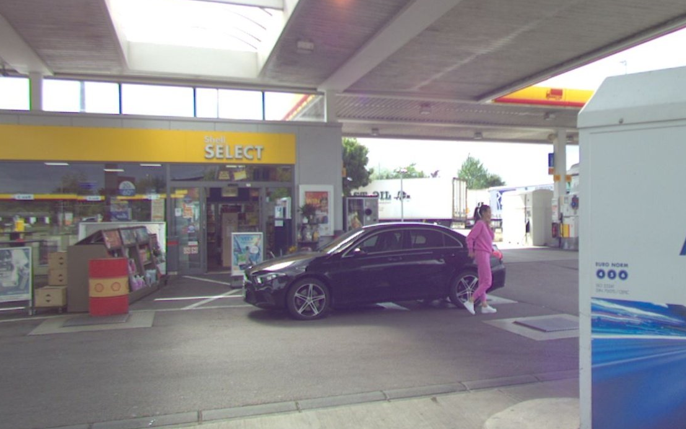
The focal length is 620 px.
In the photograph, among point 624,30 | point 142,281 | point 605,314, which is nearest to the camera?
point 624,30

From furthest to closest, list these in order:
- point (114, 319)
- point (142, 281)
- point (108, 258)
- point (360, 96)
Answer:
point (360, 96), point (142, 281), point (108, 258), point (114, 319)

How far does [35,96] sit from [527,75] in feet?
40.0

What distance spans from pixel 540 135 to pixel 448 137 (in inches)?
167

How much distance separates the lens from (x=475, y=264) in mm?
9613

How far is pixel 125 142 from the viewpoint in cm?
1619

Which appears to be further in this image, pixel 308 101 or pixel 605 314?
pixel 308 101

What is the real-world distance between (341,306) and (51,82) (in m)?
10.6

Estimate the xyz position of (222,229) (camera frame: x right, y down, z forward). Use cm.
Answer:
(-346, 42, 1884)

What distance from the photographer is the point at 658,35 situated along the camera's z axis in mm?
3148

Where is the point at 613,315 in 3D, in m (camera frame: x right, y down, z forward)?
(4.14, 1.52, 9.06)

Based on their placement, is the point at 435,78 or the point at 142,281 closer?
the point at 142,281

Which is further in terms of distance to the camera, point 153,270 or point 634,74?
point 153,270

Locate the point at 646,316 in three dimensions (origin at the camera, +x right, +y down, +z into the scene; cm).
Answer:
(463, 151, 894)

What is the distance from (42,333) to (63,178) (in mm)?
15941

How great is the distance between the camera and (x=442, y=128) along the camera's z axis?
2543 centimetres

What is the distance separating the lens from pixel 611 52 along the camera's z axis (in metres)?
3.37

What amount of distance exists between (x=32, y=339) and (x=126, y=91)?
371 inches

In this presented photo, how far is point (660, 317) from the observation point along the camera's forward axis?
8906mm

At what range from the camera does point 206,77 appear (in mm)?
16145

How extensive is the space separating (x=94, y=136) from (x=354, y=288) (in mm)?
9160

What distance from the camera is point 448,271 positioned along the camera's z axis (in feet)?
34.5

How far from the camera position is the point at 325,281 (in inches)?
395
